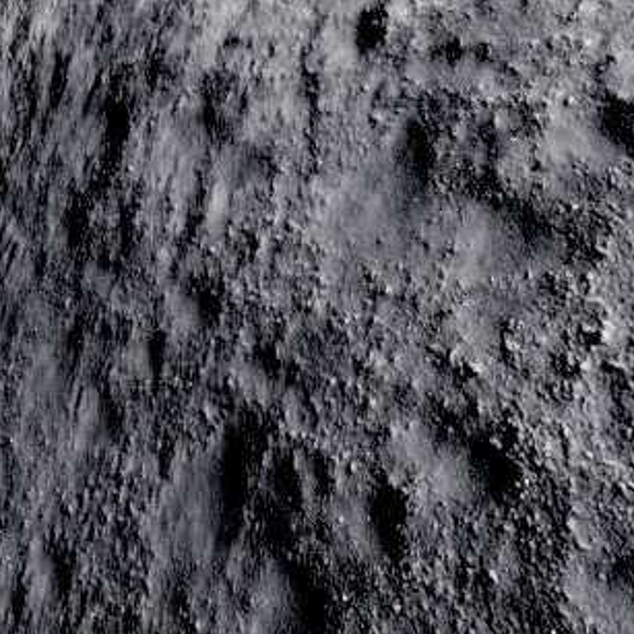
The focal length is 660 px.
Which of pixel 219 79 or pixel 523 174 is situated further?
pixel 219 79

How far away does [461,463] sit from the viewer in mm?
6113

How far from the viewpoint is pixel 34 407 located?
1007cm

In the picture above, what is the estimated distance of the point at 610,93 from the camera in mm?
6811

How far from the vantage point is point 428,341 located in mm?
6734

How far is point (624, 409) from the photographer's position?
563cm

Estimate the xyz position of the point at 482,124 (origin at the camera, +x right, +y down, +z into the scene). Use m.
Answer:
(1.65, -2.01, 7.44)

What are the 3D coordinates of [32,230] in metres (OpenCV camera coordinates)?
(-5.59, -1.70, 12.14)

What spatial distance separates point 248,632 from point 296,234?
454 centimetres

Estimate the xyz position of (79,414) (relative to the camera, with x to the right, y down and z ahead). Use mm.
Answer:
(-3561, 1457, 9359)

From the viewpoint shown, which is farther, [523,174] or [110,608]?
[110,608]

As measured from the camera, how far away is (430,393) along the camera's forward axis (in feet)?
21.3

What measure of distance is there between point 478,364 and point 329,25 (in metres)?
5.65

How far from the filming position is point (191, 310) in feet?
28.8

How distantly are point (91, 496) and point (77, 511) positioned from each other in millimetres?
334

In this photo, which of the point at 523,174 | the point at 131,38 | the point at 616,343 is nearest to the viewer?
the point at 616,343

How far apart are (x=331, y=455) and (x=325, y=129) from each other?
427 centimetres

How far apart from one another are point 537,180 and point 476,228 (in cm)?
68

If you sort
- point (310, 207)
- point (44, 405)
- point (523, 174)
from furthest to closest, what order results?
point (44, 405), point (310, 207), point (523, 174)

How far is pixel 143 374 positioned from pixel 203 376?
1159mm

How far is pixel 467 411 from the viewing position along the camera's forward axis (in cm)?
625

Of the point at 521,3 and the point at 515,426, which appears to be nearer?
the point at 515,426

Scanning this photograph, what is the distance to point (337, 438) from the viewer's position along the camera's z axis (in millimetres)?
6864
